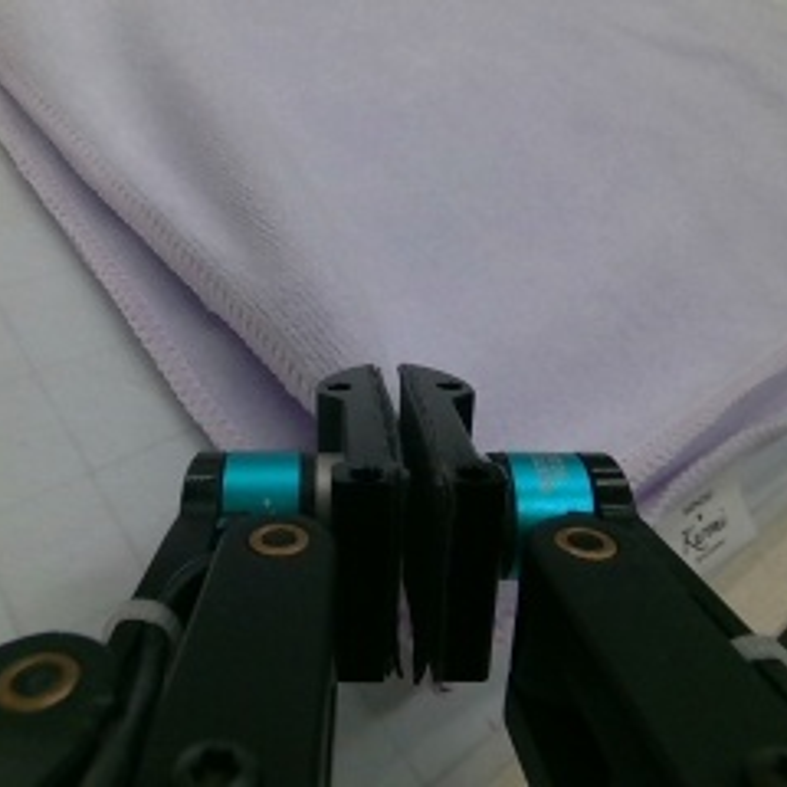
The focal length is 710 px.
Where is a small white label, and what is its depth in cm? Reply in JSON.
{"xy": [706, 529], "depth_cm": 14.2}
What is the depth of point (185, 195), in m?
0.166
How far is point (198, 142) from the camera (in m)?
0.176
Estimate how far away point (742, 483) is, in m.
0.152
